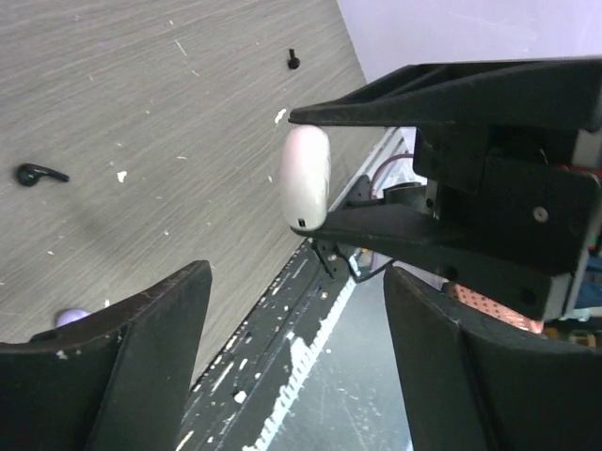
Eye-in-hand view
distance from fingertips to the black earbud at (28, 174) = 21.8 centimeters
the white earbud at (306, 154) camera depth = 15.8 centimeters
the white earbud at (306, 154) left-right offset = right by 0.4 centimeters
